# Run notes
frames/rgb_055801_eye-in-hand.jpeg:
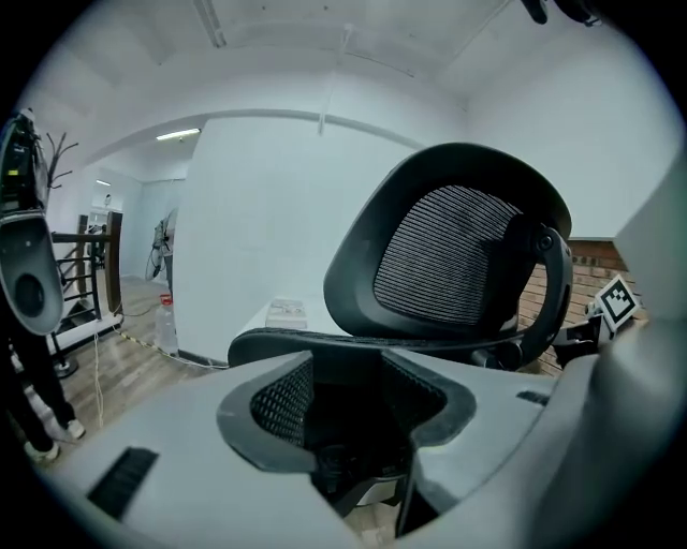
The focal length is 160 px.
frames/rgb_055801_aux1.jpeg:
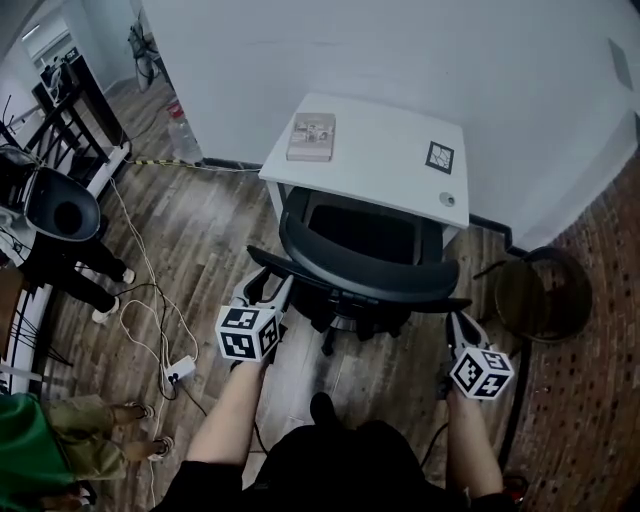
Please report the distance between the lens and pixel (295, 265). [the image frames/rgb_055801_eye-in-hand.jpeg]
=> About 110.9 centimetres
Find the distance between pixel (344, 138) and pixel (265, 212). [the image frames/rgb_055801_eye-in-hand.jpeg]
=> About 82.8 centimetres
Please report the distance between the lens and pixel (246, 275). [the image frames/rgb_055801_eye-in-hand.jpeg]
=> About 105.7 centimetres
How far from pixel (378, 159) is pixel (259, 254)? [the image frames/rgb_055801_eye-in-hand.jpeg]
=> About 115.9 centimetres
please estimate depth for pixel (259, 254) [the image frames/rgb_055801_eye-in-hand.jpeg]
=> About 105.7 centimetres
